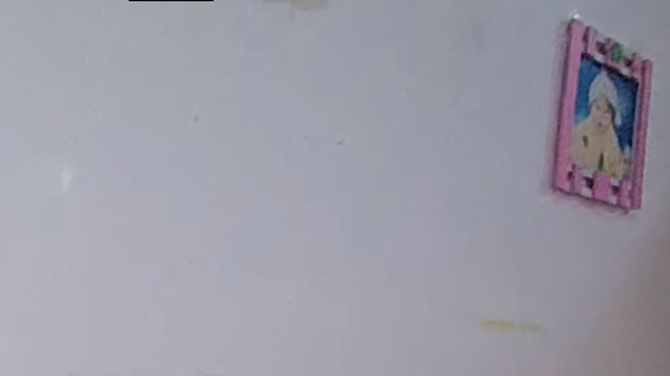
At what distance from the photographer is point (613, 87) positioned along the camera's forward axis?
1.493 meters

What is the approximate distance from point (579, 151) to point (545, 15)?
28.7 centimetres

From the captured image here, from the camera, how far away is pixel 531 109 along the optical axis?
140.1 centimetres

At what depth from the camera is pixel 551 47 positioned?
1.377m

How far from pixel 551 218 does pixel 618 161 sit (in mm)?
221

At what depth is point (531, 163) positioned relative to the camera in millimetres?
1401

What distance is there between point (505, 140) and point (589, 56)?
240 mm

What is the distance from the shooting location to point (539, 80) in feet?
4.512

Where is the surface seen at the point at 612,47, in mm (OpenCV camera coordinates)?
(605, -306, 1506)

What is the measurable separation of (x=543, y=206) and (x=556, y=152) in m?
0.115

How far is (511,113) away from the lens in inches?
56.62

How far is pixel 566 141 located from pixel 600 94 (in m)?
0.169

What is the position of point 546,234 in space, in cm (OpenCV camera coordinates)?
(44.0, 9.7, 143.3)

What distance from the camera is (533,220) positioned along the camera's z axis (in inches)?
56.40

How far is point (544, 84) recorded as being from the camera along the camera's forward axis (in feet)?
4.476

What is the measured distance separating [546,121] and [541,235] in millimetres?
241

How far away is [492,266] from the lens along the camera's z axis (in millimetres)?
1468

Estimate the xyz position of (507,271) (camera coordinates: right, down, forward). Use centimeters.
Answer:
(36.4, 17.5, 145.3)

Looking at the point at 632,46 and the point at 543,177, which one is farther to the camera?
the point at 632,46
